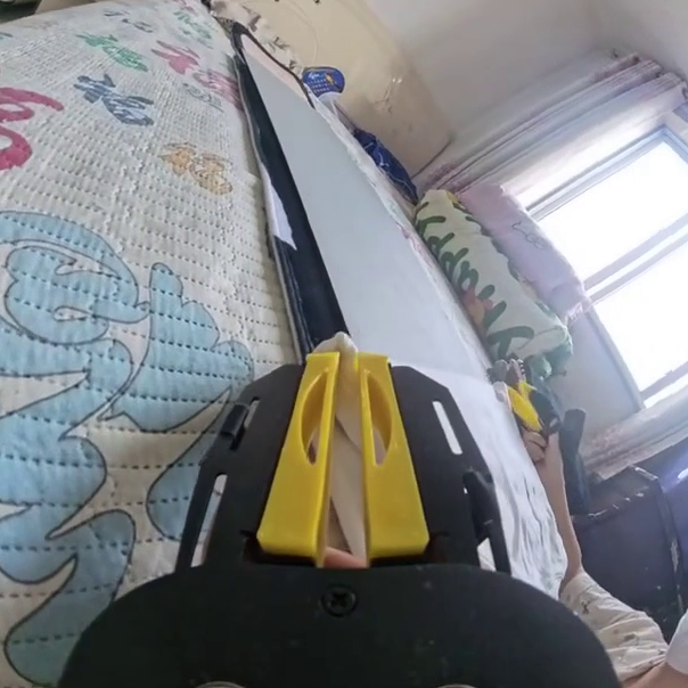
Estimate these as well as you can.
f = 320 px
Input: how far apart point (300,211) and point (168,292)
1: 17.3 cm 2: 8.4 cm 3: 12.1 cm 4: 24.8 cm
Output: 4
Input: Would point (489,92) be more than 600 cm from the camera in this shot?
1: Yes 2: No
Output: 2
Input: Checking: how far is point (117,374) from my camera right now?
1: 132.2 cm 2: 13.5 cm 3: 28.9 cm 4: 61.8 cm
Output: 2
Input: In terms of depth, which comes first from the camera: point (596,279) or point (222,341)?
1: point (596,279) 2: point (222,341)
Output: 2
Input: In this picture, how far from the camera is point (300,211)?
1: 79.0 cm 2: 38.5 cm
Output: 2
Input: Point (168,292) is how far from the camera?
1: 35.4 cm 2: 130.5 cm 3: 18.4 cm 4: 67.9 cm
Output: 3
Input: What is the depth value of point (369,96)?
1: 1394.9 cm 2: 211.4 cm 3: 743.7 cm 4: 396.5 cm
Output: 2
